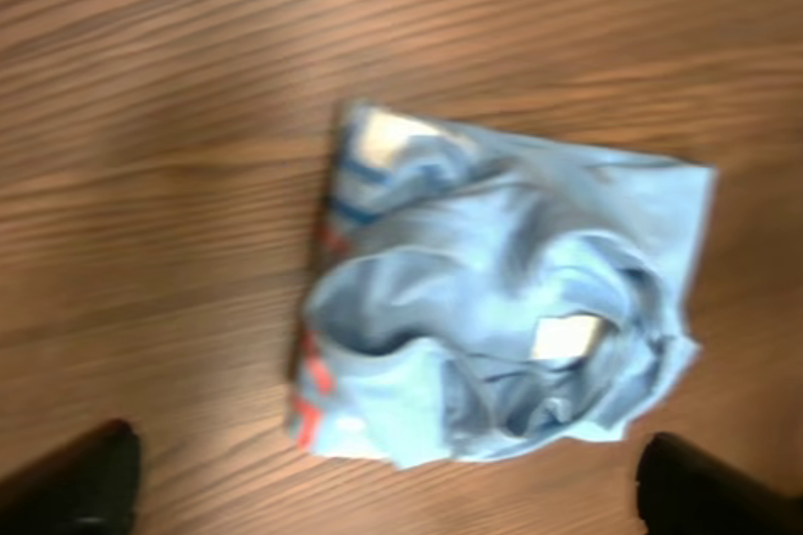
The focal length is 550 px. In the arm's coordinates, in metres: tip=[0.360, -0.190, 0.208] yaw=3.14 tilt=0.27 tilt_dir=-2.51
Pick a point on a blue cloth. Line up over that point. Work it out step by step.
Blue cloth: at (498, 231)
Where the gripper would land: (304, 203)
Error right in the image: about 0.089 m
Error up in the image: about -0.006 m
Image right, in the arm's axes = (cos(yaw), sin(yaw)) = (cos(3.14), sin(3.14)) = (-1.000, 0.002)
Image up, in the arm's axes = (-sin(yaw), cos(yaw)) = (-0.002, -1.000)
Move = error right * image right + error up * image up = 0.089 * (-1.000, 0.002) + (-0.006) * (-0.002, -1.000) = (-0.089, 0.006) m
New position = tip + move = (0.360, -0.190) + (-0.089, 0.006) = (0.271, -0.184) m
Length of the move = sqrt((-0.089)^2 + 0.006^2) = 0.089 m
Lined up before the move (within 0.02 m)? 0.089 >= 0.02, so no
